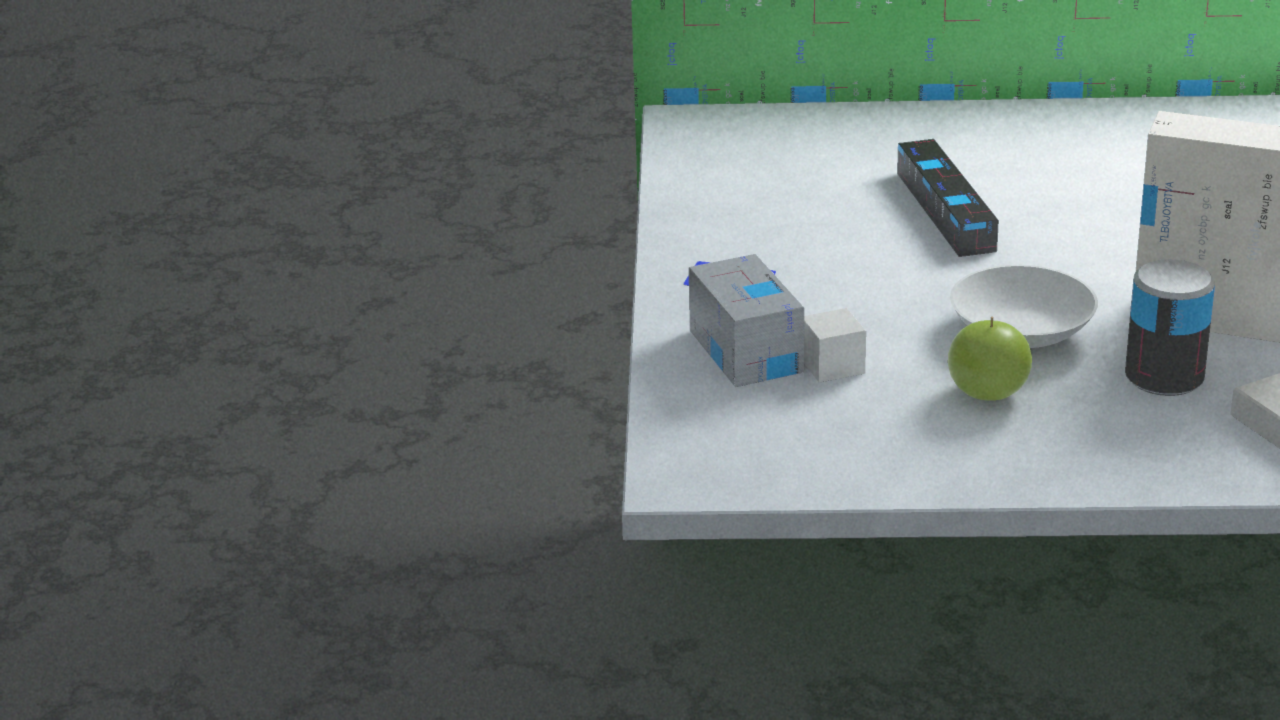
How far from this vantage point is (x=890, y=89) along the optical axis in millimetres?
2767

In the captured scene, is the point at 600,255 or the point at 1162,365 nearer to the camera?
the point at 1162,365

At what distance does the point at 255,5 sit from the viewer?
4.752m

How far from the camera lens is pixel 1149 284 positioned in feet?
7.012

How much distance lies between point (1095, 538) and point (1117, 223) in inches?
26.55

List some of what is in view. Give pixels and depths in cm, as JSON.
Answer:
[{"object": "cube", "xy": [834, 345], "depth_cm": 220.0}, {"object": "bowl", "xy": [1026, 301], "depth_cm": 232.5}]

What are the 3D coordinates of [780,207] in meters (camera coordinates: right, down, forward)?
(0.154, -0.167, 2.539)

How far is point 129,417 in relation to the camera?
3365mm

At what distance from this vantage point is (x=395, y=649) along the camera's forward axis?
9.421 ft

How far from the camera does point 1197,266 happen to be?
85.23 inches

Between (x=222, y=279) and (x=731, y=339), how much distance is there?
1711 millimetres

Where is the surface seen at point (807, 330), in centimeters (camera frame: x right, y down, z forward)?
(16.0, -2.8, 221.9)

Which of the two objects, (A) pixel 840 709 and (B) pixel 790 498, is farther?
(A) pixel 840 709

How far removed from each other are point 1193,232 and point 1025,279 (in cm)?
18.0

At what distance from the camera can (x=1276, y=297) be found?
2.234m

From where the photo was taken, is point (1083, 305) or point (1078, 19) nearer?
point (1083, 305)

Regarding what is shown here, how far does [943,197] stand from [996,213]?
8.2 centimetres

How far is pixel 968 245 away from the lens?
7.948 feet
